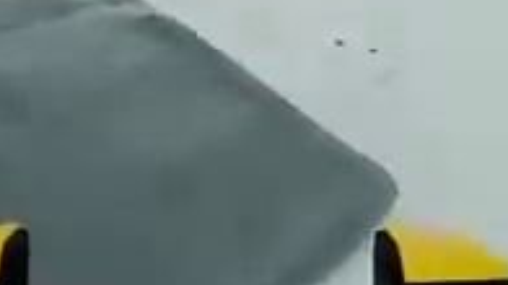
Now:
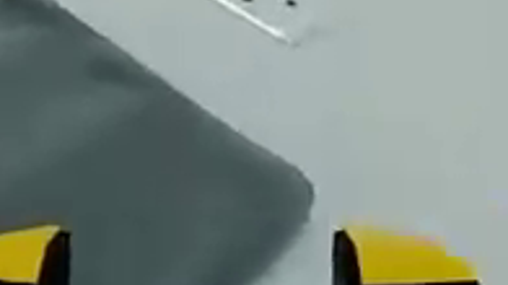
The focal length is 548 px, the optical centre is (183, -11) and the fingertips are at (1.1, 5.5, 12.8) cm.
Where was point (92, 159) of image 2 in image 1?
[223, 155]
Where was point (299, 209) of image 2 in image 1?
[385, 204]
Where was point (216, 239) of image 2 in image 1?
[321, 223]
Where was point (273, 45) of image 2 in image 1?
[363, 81]
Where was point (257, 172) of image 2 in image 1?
[357, 174]
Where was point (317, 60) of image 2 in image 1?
[396, 98]
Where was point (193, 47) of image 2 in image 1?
[298, 77]
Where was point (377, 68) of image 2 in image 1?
[442, 108]
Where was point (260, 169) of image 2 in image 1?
[359, 172]
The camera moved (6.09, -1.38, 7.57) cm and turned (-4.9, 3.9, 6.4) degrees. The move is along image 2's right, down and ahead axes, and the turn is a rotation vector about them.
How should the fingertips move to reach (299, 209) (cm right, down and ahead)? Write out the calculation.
Match in image 1: (385, 204)
Lens distortion: too large to triangulate
Depth ≈ 25.5 cm
Right of the camera ≈ 5.8 cm
Down from the camera ≈ 11.1 cm
From the fingertips = (right, down, depth) − fingertips = (5.8, 11.1, 25.5) − (1.1, 5.5, 12.8) = (4.7, 5.6, 12.7) cm
Between the fingers? no
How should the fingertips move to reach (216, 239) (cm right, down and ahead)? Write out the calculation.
Match in image 1: (321, 223)
Lens distortion: noticeable, but triangulation still works here
Corrected for the turn = (321, 223) rotated by (4.9, -3.9, -6.4) degrees = (300, 153)
Shift in y = 153 − 239 = -86 px
Pixels from centre = 153 − (-11) = 164 px
Depth = (focal length × move down − pixels from centre × move ahead) ÷ shift = (548 × (-1.38) − 164 × 7.57) ÷ (-86) = (-756.24 − 1241.48) ÷ (-86) = -1997.72 ÷ (-86) = 23.2 cm
Right of the camera ≈ 1.5 cm
Down from the camera ≈ 11.6 cm
From the fingertips = (right, down, depth) − fingertips = (1.5, 11.6, 23.2) − (1.1, 5.5, 12.8) = (0.4, 6.1, 10.4) cm
Between the fingers? no
